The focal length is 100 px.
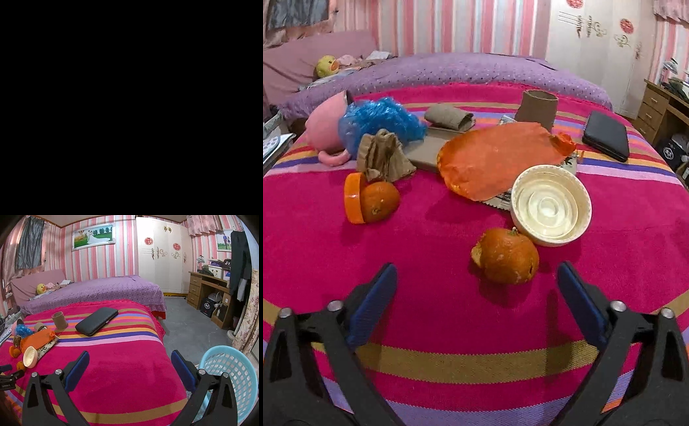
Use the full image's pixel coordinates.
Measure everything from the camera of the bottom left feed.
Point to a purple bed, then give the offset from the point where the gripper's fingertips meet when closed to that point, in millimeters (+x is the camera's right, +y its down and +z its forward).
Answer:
[97,291], offset (-343, -351, 840)

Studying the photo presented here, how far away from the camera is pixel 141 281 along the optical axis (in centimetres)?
131.8

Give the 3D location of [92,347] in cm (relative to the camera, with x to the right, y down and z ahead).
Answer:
(-9.0, 6.2, 22.4)

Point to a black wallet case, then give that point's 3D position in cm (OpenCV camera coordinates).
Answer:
[97,321], at (-10.2, 0.0, 30.0)

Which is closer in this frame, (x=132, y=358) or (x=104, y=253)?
(x=132, y=358)

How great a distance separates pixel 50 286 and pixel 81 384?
2414 millimetres

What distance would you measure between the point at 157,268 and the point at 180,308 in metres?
1.118

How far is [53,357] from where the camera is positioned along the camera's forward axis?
0.606ft

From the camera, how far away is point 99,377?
0.505 ft

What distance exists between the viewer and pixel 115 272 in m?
2.599

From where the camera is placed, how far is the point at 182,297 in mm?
2364

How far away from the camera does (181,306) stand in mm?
1784

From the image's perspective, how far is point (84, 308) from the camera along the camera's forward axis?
0.398 metres

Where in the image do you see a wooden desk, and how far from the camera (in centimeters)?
(208, 288), 141.5 centimeters

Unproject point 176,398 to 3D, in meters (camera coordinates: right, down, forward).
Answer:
(0.077, 0.126, 0.114)

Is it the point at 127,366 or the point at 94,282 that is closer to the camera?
the point at 127,366

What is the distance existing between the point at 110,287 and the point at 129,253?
6.782 ft

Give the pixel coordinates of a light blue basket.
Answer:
[233, 379]

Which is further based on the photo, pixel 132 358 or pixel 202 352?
pixel 202 352

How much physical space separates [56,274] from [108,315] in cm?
284.4

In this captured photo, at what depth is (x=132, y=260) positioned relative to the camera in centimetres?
246.6
